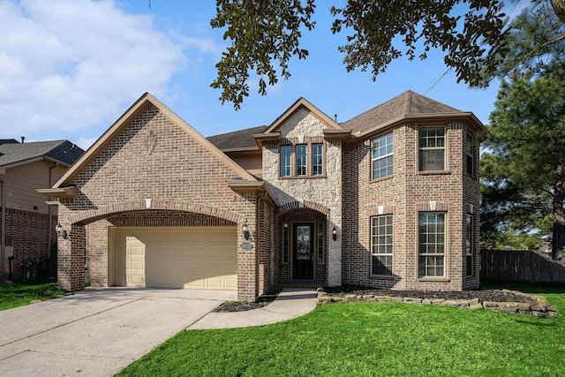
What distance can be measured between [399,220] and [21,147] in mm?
18358

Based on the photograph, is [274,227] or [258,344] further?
[274,227]

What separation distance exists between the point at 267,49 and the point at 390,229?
8.50m

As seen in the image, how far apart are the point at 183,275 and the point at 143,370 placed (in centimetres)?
750

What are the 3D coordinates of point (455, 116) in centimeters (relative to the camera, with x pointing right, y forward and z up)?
(536, 1089, 222)

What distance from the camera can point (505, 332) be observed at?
6.74 metres

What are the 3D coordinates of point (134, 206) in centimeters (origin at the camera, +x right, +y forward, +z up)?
(-433, 1026, -52)

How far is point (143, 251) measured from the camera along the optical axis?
12.5 m

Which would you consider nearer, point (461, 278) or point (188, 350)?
point (188, 350)

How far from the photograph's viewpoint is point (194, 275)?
12070mm

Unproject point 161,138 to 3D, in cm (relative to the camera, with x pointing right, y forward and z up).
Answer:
(-357, 1032, 148)

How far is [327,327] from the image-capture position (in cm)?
699

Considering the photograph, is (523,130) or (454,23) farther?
(523,130)

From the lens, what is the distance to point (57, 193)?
34.7 ft

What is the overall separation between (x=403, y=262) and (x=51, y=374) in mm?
9332

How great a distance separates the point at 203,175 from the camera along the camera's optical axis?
9.93m

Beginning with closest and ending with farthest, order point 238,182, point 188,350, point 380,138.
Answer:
point 188,350
point 238,182
point 380,138

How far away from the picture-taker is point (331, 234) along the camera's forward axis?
12445 millimetres

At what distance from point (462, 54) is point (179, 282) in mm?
10852

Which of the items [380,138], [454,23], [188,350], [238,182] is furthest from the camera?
[380,138]

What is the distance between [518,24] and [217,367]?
7136mm

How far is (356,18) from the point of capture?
16.9ft

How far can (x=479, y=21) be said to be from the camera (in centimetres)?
417
